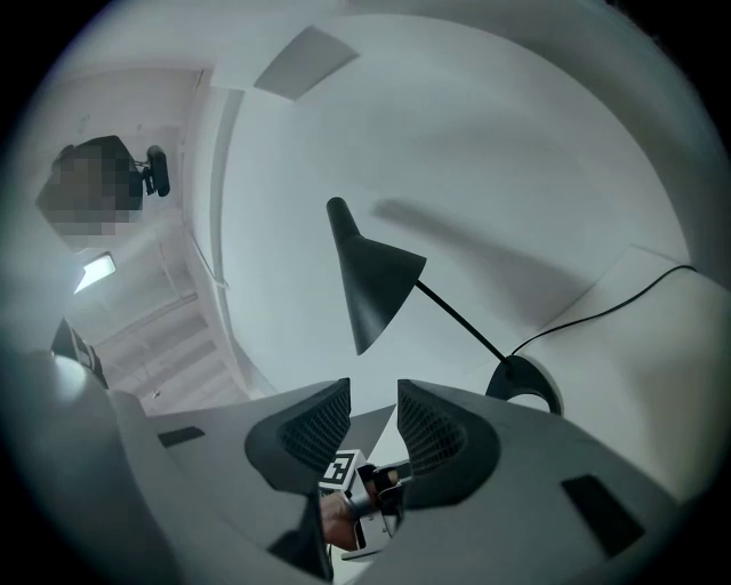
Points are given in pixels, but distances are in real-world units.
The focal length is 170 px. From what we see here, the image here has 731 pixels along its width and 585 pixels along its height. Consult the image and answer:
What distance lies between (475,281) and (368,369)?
0.458 meters

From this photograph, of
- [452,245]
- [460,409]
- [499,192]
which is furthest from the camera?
[452,245]

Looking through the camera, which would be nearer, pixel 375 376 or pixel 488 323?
pixel 488 323

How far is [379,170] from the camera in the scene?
0.310m

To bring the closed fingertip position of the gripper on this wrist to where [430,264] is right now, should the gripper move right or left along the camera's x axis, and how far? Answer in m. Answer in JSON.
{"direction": "right", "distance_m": 0.126}

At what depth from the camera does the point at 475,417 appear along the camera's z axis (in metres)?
0.056

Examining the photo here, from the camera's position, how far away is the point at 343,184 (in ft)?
1.182

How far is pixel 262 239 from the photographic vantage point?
603 millimetres

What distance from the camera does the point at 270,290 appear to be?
0.718 meters

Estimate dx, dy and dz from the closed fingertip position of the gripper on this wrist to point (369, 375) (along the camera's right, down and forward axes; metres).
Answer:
(-0.003, 0.239, 0.493)

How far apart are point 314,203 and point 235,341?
204.1 cm

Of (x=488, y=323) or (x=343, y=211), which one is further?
(x=488, y=323)

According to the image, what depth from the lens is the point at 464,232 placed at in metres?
0.285

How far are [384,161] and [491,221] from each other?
23.5 centimetres

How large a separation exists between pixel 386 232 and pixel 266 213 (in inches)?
18.64

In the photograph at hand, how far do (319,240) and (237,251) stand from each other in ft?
2.115

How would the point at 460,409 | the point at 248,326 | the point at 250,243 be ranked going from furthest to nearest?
the point at 248,326 > the point at 250,243 > the point at 460,409

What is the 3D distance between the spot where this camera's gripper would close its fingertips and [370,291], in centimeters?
7.9

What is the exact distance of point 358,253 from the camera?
178 mm

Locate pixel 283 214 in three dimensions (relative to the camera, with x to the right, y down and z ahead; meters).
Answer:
(-0.284, -0.262, 0.491)

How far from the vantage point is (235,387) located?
4.107 meters

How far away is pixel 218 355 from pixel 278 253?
488.0 centimetres

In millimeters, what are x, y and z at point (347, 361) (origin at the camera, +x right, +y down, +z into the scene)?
(-93, 251, 631)

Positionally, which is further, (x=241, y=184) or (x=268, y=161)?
(x=241, y=184)

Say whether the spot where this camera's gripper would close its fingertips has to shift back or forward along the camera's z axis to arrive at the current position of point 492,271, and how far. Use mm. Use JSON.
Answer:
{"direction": "forward", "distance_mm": 179}

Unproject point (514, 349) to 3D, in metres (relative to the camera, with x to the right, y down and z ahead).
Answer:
(0.323, 0.121, 0.319)

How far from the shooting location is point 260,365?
142.8cm
